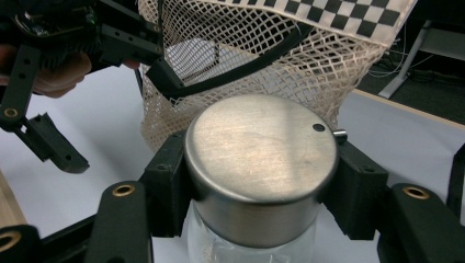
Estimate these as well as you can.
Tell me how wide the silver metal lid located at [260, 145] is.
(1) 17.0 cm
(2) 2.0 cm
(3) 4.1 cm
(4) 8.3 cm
(3) 4.1 cm
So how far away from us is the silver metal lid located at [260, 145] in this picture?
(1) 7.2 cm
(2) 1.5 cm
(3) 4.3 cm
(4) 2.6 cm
(1) 7.2 cm
